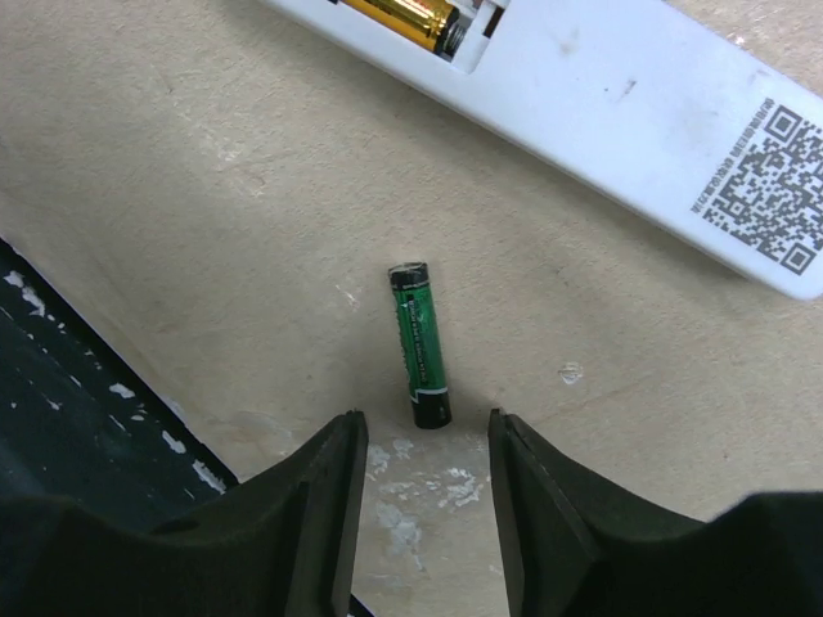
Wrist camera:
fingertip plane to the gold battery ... 34 mm
